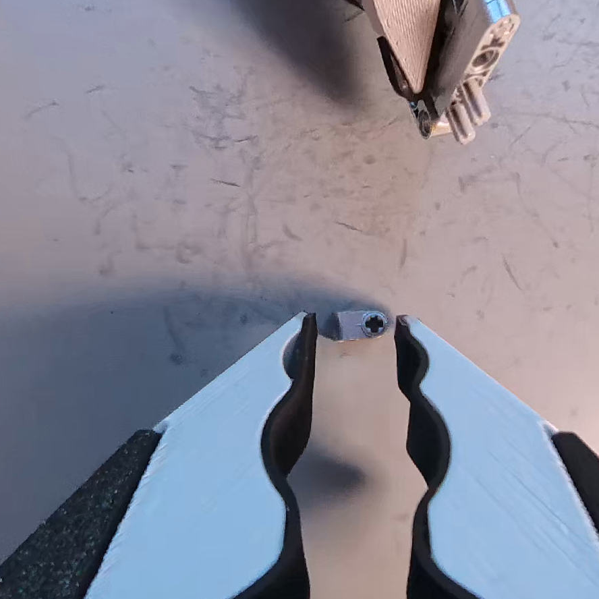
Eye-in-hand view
Prompt: Could you estimate how far the spot at pixel (x=334, y=245) is from the camera (mm)?
Response: Maybe 160 mm.

Prompt: If I'm looking through this camera, how far away is the spot at pixel (x=197, y=504) (mm)?
Response: It's about 80 mm away.

Prompt: How far does the camera sit from the spot at pixel (x=554, y=510) (mm)?
Response: I'd estimate 73 mm.

